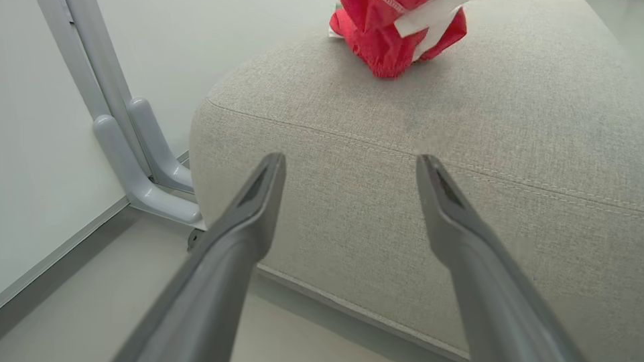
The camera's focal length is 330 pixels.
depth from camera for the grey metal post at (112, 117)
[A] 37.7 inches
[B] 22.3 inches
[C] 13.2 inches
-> B
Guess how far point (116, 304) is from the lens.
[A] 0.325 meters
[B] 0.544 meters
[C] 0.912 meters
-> B
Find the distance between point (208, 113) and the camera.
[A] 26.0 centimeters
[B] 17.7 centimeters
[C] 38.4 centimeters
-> C
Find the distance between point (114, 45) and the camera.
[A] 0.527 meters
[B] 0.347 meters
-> A
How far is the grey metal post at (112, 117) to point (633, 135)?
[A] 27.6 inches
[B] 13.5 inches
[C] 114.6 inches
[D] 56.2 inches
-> A
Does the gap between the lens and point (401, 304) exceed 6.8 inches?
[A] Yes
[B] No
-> A
